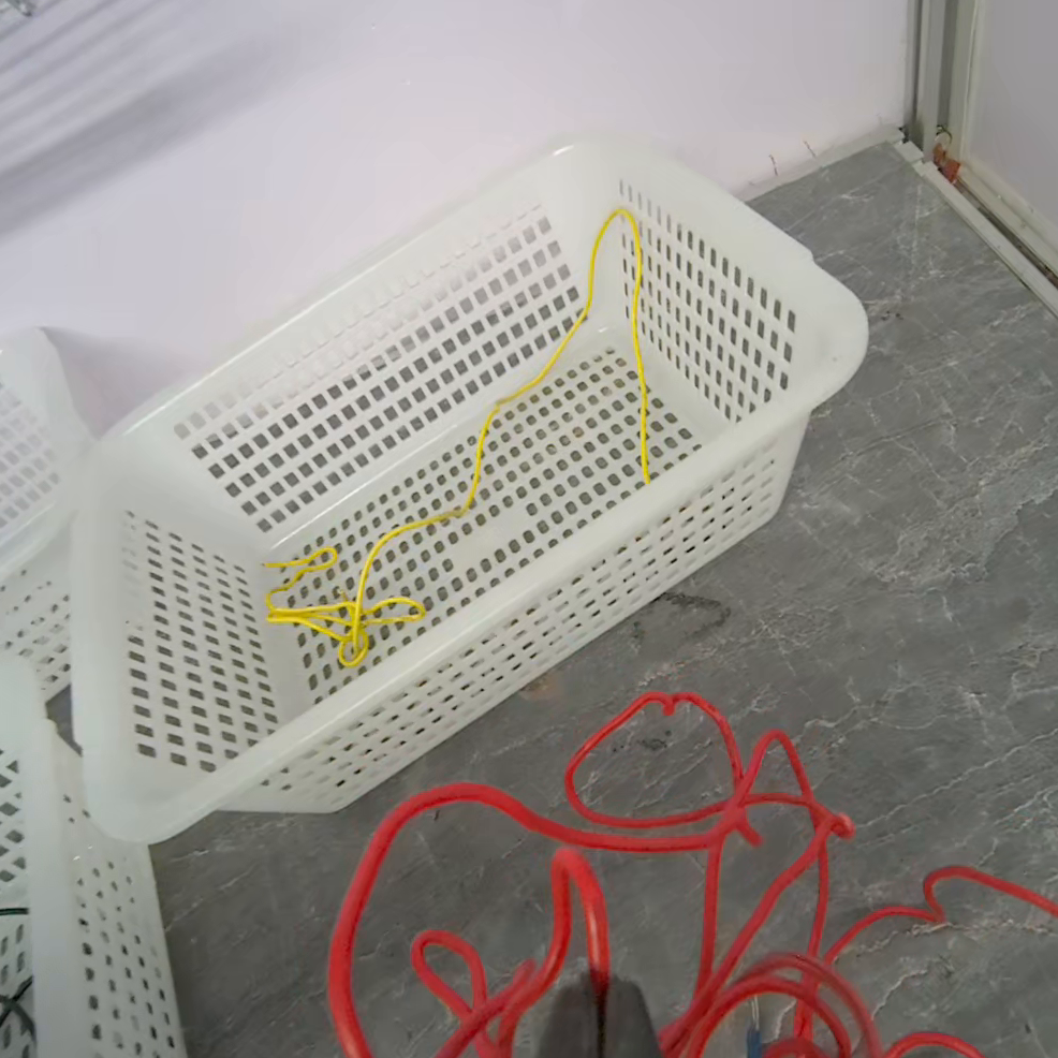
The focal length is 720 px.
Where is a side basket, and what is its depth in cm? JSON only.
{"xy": [313, 447], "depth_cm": 44.7}
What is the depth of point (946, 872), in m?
0.27
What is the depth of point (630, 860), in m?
0.31
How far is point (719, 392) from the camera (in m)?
0.38
